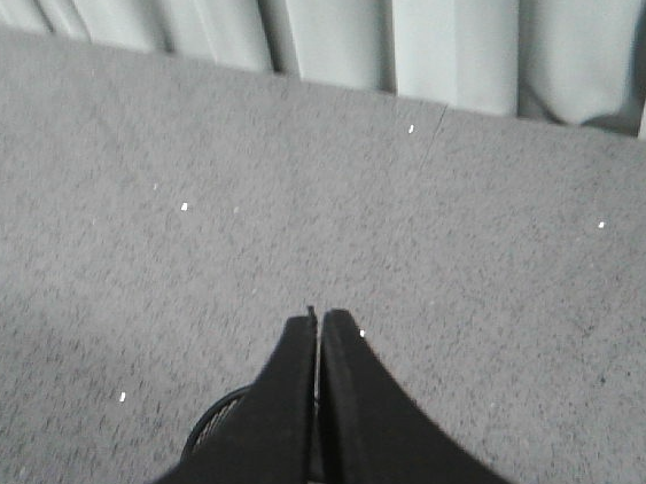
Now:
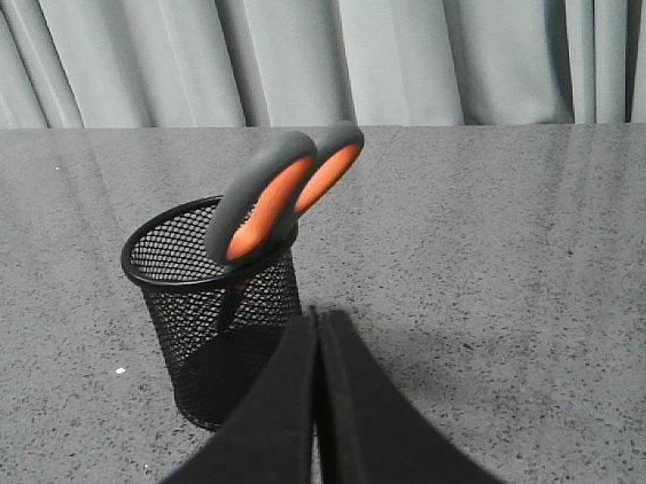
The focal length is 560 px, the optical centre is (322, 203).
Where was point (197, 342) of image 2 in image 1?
out of view
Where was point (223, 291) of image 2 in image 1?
out of view
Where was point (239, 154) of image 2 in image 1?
[267, 129]
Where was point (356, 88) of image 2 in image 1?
[400, 55]
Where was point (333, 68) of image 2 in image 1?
[376, 25]
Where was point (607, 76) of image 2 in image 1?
out of view
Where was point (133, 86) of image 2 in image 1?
[143, 5]
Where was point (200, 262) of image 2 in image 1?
hidden
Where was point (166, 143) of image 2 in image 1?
[186, 91]
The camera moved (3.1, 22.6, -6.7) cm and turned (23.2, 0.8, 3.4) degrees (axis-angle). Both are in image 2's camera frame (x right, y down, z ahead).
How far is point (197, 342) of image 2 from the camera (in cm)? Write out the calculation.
In image 1: out of view, so can't triangulate
Depth by eye ≈ 27.2 cm
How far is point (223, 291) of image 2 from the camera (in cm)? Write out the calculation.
In image 1: out of view, so can't triangulate
Depth by eye ≈ 25.6 cm
